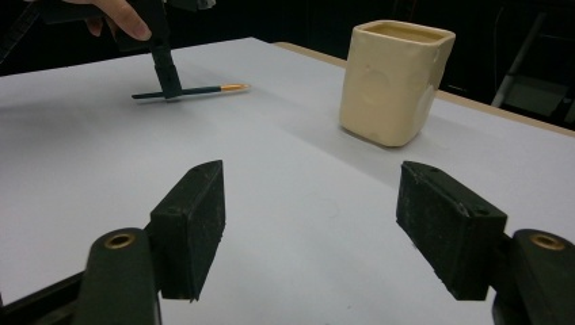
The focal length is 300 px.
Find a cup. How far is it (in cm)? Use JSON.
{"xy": [400, 50], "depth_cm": 25.3}
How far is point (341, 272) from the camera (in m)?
0.19
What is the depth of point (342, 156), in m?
0.30
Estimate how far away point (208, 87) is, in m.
0.39
